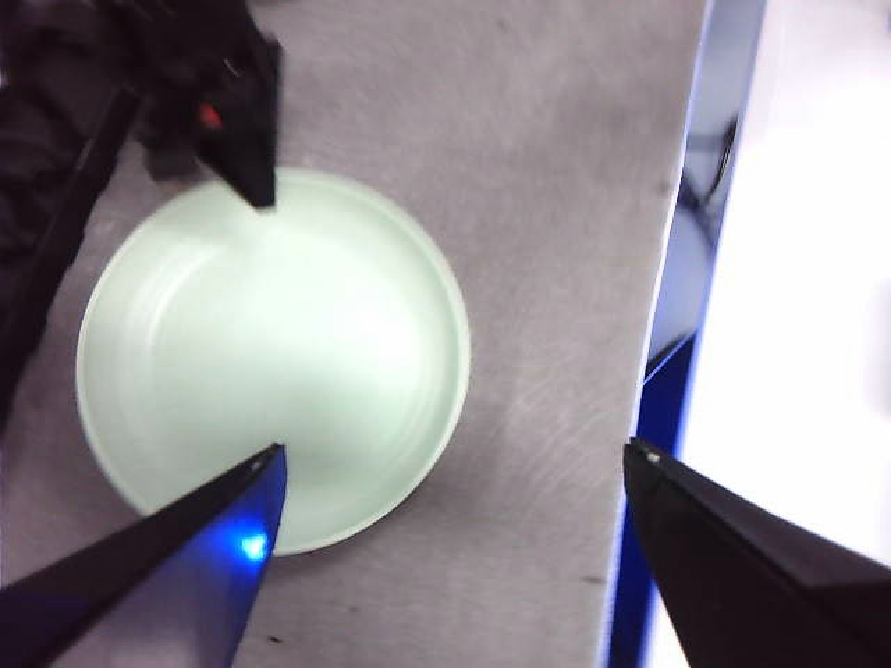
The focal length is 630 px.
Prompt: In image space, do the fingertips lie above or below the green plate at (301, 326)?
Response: Below.

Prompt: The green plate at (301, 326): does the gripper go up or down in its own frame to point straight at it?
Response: Down.

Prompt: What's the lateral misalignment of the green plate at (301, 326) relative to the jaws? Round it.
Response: 0.09 metres to the left.

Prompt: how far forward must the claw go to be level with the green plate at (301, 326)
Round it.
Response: ~0.23 metres.

